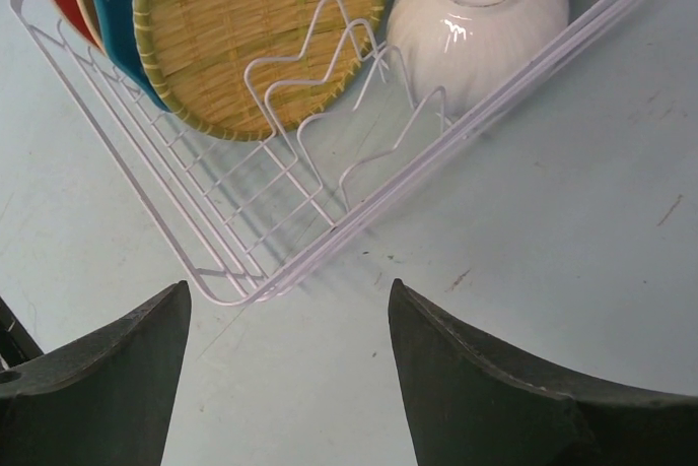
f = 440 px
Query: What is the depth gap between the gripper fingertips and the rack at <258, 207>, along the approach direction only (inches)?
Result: approx. 6.5 in
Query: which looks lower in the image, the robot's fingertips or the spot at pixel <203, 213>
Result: the robot's fingertips
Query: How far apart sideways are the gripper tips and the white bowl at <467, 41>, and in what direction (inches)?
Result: right 4.2 in
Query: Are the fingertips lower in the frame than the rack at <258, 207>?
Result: yes
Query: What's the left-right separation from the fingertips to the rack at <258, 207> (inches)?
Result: left 1.0 in
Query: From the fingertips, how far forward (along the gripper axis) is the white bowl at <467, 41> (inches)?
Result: approx. 7.0 in
